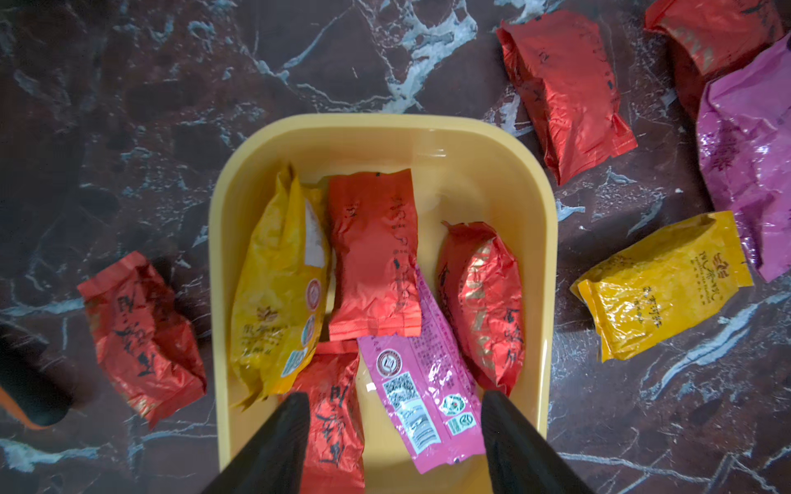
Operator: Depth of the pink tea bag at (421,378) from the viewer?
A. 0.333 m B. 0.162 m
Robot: B
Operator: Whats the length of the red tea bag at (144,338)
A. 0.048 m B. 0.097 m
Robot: B
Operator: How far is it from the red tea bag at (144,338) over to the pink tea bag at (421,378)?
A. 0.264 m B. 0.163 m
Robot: B
